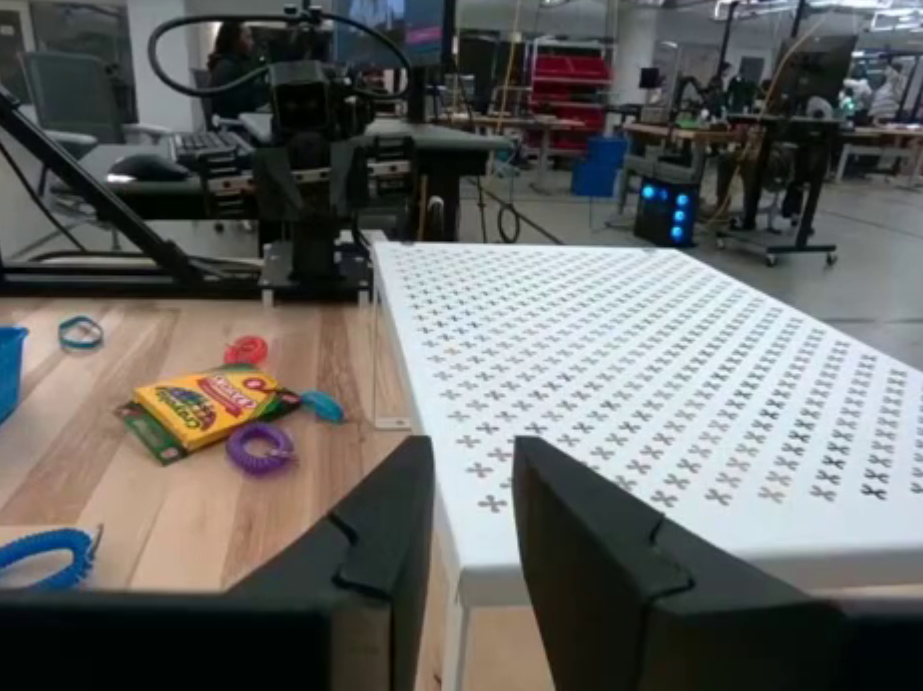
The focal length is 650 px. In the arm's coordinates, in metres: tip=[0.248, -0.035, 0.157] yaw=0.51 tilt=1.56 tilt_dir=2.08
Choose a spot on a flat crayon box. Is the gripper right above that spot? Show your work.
Flat crayon box: pixel (202, 410)
Going straight down, the gripper lands at: (455, 667)
Offset right in the image ≈ -0.154 m
Offset up in the image ≈ 0.317 m
Image right, in the arm's axes = (cos(yaw), sin(yaw)) = (cos(0.51), sin(0.51)) = (0.873, 0.488)
Image up, in the arm's axes = (-sin(yaw), cos(yaw)) = (-0.488, 0.873)
Move = offset right * image right + offset up * image up = -0.154 * (0.873, 0.488) + 0.317 * (-0.488, 0.873) = (-0.289, 0.202) m
Goal = tip + move = (0.248, -0.035) + (-0.289, 0.202) = (-0.041, 0.167) m
Distance to move = sqrt((-0.289)^2 + 0.202^2) = 0.353 m
Lined up (within 0.02 m)? 0.353 >= 0.02, so no
